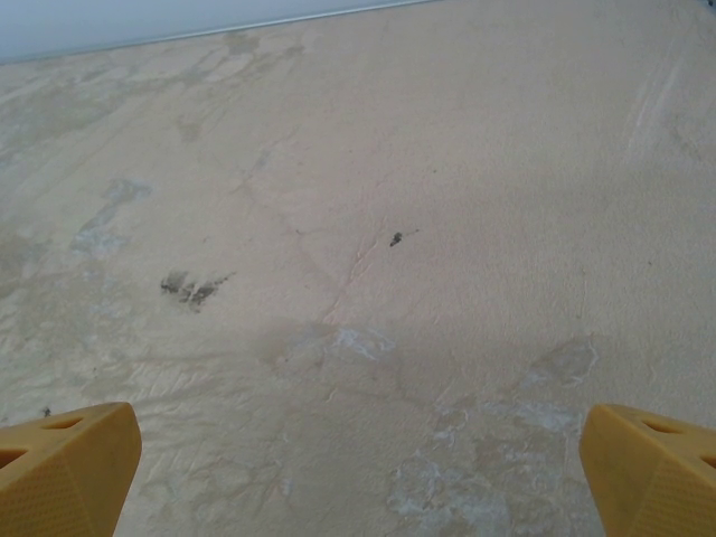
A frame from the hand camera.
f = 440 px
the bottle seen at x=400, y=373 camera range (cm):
Not in the image.
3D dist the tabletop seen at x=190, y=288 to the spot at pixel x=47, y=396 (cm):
7.1
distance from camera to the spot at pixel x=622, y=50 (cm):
27.9
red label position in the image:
Not in frame.
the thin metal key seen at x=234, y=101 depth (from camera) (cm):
Thin metal key not visible.
